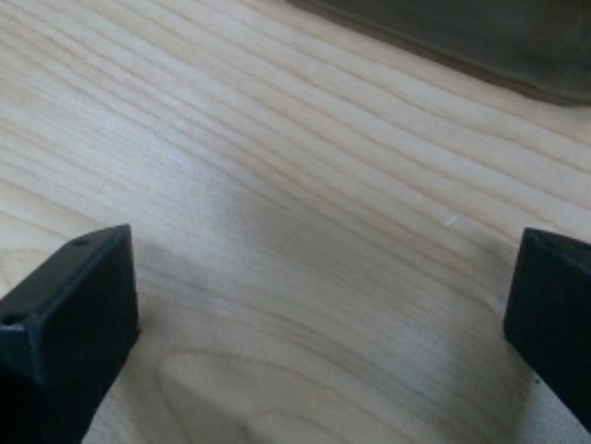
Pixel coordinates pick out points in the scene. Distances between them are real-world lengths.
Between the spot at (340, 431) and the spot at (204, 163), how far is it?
Close to 0.069 metres.
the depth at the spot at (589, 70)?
Roughly 0.126 metres from the viewpoint.
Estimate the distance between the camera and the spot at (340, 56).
About 0.141 metres from the camera.
